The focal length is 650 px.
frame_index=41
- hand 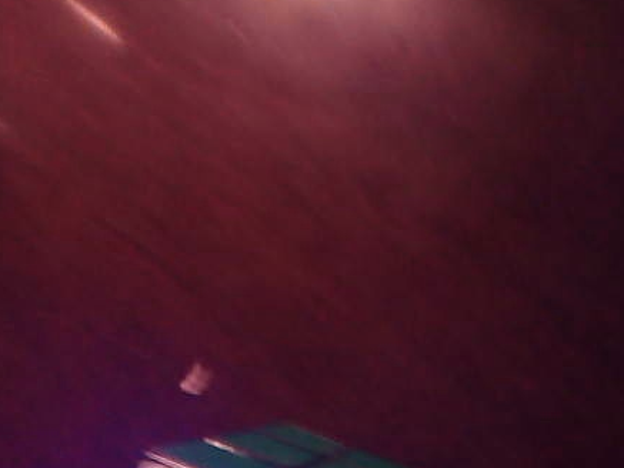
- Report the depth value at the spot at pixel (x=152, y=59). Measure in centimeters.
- 19.4 cm
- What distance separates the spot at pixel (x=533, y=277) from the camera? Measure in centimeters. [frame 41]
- 14.4 cm
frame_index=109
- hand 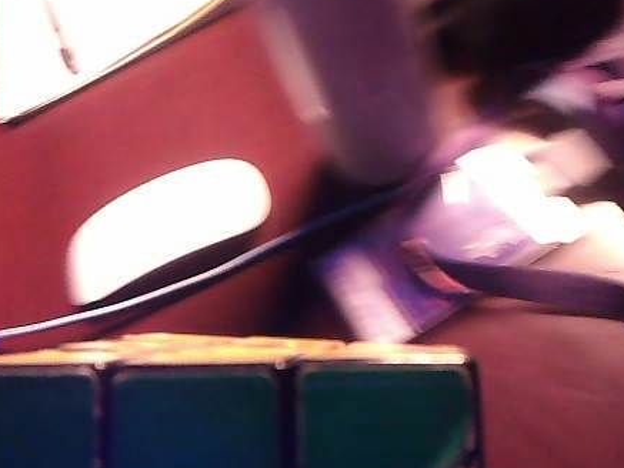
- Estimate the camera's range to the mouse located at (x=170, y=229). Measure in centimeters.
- 34.3 cm
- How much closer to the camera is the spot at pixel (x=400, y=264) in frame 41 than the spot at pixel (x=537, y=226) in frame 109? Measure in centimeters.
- 12.5 cm
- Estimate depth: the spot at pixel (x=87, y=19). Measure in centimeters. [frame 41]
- 20.6 cm
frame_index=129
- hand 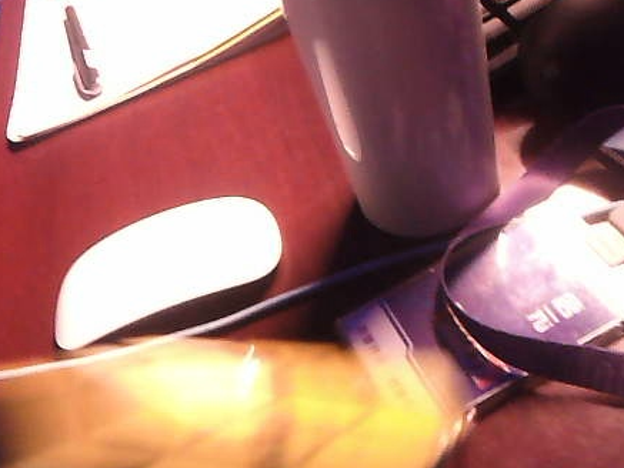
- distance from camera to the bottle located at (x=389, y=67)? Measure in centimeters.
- 21.6 cm
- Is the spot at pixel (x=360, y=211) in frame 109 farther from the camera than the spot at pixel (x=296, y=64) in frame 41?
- yes
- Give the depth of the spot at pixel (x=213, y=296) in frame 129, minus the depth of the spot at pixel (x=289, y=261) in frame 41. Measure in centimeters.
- 12.2 cm
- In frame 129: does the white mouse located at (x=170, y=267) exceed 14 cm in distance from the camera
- yes
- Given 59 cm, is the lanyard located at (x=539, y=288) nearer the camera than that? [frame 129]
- yes
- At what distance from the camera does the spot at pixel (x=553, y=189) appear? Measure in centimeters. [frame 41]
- 14.7 cm
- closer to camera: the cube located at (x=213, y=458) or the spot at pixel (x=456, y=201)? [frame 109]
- the cube located at (x=213, y=458)
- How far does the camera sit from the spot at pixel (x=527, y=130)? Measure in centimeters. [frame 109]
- 31.2 cm
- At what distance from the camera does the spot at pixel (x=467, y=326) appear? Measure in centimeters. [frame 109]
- 26.9 cm
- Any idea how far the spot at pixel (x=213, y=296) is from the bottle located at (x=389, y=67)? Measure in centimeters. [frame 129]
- 12.9 cm
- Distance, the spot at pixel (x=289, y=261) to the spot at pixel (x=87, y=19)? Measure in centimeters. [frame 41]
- 10.6 cm
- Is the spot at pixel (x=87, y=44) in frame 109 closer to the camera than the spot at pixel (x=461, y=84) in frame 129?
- no
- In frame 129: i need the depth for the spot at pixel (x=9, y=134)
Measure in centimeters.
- 44.9 cm
